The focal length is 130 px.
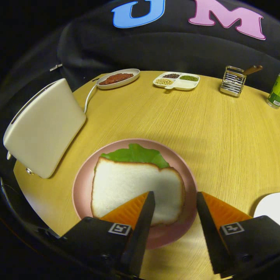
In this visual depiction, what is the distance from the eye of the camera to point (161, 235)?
123 millimetres

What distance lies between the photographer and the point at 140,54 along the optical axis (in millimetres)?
524

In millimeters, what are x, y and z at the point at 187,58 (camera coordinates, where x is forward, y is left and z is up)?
(448, -179, 437)

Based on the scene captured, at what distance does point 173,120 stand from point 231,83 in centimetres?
25.9

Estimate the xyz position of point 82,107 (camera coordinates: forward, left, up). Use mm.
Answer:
(429, 222, 136)

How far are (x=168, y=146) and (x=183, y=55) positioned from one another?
518 millimetres

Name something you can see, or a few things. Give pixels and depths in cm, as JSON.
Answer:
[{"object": "green lettuce leaf", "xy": [137, 154], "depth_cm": 21.2}, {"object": "round pink plate", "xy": [80, 186], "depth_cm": 19.4}]

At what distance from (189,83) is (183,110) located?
0.165 metres

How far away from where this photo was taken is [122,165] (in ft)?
0.662

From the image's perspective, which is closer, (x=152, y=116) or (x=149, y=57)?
(x=152, y=116)

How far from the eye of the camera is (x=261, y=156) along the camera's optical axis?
168 mm

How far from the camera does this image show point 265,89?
0.334 m

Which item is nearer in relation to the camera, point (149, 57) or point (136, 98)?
point (136, 98)

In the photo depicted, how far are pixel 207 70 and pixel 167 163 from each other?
55.2 cm

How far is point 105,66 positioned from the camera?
0.672 meters

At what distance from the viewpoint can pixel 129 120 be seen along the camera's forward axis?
1.038 ft

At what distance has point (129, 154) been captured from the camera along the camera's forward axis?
8.46 inches
